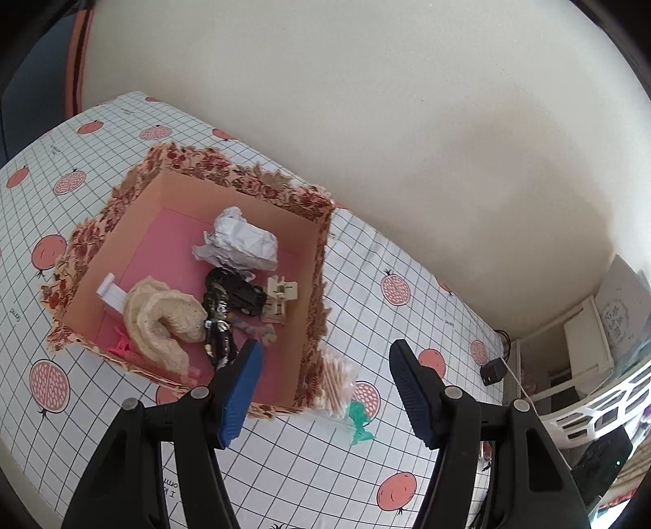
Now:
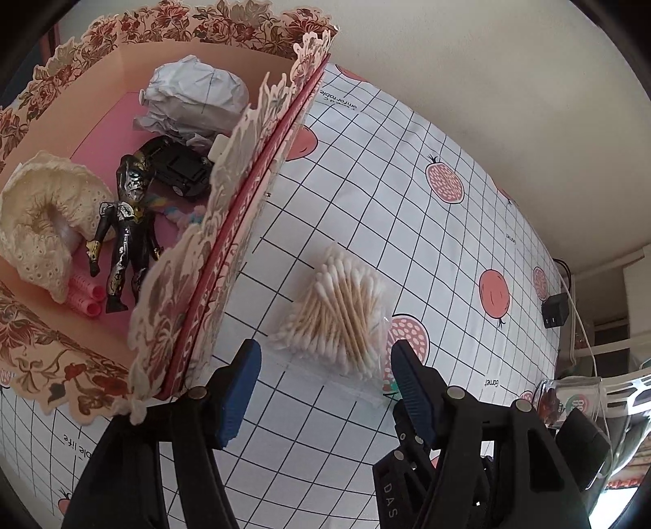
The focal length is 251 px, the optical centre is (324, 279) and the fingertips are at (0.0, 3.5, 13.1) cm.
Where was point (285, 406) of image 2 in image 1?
[292, 433]
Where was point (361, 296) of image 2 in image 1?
[338, 372]
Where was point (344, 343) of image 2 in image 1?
[329, 397]
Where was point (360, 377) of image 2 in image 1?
[338, 417]
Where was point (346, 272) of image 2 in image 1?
[330, 358]
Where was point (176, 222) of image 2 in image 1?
[244, 330]
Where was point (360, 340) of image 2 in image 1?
[337, 395]
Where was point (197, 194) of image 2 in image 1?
[257, 313]
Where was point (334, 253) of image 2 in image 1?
[322, 347]
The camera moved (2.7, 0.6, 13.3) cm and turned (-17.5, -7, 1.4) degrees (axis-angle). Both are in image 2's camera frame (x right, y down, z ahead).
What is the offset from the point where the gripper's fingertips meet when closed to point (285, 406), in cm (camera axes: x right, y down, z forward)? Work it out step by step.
Match in image 1: (292, 433)
Lens distortion: too large to triangulate
Depth by eye ≈ 15.5 cm
Right of the camera ≈ -2.7 cm
Down from the camera ≈ 8.7 cm
Offset = (right, down, depth) - fingertips = (-2.7, 8.7, 15.5) - (0.0, 3.5, 13.1) = (-2.7, 5.2, 2.4) cm
Between the fingers? no
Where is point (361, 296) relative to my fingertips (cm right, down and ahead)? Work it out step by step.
Match in image 1: (338, 372)
Lens distortion: small
Without the rotation = (338, 372) rotated by (17.5, 7, -1.4) degrees = (369, 291)
Shift in x = 369 - 361 = 8 px, too small to triangulate
Depth by eye ≈ 16.0 cm
Right of the camera = (x - centre x) × depth / focal length = (361 - 324) × 16.0 / 251 = 2.4 cm
Down from the camera = (y - centre y) × depth / focal length = (296 - 279) × 16.0 / 251 = 1.1 cm
Offset = (right, down, depth) - fingertips = (2.4, 1.1, 16.0) - (0.0, 3.5, 13.1) = (2.4, -2.4, 2.9) cm
Between the fingers? no
